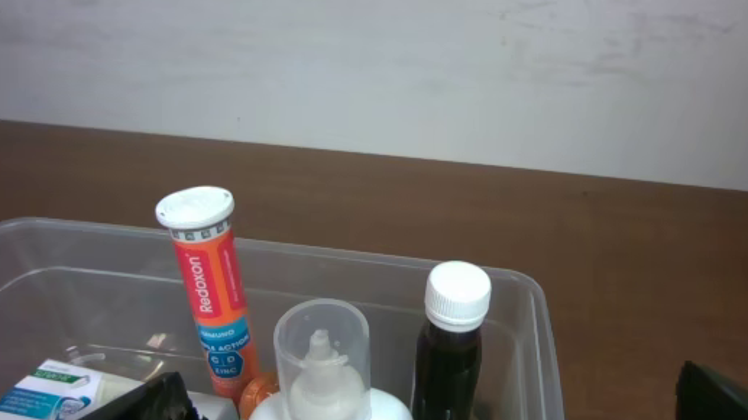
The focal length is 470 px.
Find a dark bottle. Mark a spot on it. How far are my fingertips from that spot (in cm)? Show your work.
Where the fingertips would meet: at (412, 398), depth ≈ 9.5 cm
Dark bottle: at (449, 357), depth ≈ 22.6 cm
Ahead = object depth − fingertip depth = 22.6 − 9.5 = 13.1 cm
Right of the fingertips ≈ 1.7 cm
Down from the fingertips ≈ 2.8 cm
Distance = √(ahead² + right² + down²) = √(13.1² + 1.7² + 2.8²) = 13.5 cm
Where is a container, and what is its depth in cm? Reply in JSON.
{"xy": [68, 286], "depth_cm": 31.0}
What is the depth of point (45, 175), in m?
0.56
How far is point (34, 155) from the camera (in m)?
0.61
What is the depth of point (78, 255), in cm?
30.0
